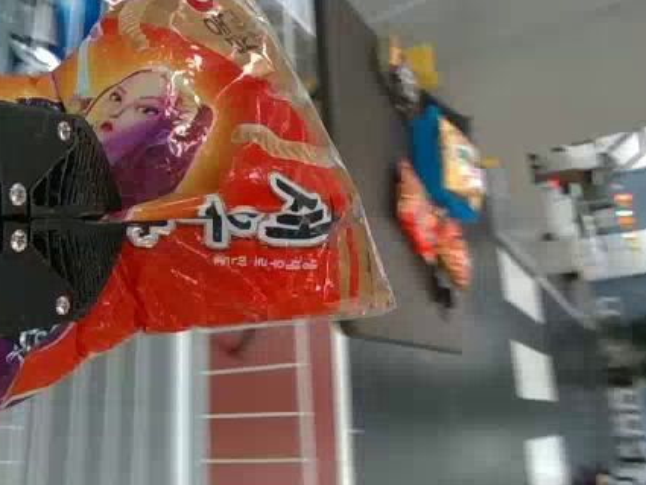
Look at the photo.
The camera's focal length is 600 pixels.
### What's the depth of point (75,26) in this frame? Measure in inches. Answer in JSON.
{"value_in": 16.4}

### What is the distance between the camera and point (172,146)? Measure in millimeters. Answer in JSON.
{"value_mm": 201}

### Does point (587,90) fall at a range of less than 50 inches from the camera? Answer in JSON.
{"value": false}

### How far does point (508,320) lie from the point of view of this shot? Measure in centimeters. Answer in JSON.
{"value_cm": 591.5}

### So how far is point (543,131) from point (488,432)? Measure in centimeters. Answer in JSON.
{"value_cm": 324.9}

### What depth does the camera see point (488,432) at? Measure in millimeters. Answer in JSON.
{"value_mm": 4716}

